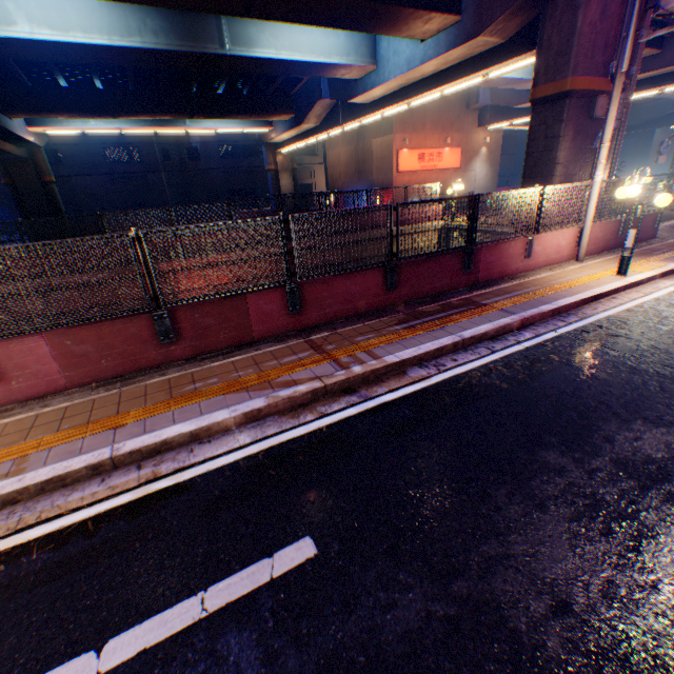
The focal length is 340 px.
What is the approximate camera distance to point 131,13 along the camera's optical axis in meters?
12.0

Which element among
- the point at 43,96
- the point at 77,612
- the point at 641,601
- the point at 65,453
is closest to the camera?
the point at 641,601

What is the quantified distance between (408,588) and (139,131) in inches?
1353

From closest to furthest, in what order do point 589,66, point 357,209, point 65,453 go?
point 65,453, point 357,209, point 589,66

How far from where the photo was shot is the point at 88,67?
18328 millimetres

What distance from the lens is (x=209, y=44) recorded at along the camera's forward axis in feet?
43.8

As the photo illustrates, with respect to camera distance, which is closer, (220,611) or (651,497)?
(220,611)

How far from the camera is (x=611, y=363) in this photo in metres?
5.34

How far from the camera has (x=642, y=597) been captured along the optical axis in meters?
2.44

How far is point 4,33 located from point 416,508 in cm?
1794

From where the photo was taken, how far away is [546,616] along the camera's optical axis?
2.38 metres

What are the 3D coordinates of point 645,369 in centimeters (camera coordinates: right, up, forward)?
(469, -49, 513)

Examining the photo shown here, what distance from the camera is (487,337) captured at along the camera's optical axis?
6387mm

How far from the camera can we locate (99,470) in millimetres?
3896

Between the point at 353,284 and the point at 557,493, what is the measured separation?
4986 mm

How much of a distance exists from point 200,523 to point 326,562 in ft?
4.30

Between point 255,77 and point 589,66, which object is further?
point 255,77

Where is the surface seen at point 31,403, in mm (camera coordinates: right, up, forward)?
(-4567, -998, 5031)

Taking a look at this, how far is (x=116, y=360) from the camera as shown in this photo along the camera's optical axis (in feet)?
18.1

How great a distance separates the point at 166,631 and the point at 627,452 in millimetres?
4668

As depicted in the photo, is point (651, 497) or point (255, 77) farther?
point (255, 77)

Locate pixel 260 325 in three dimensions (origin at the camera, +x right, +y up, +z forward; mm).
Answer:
(-1466, 212, 6469)

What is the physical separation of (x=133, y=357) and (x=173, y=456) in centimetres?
233
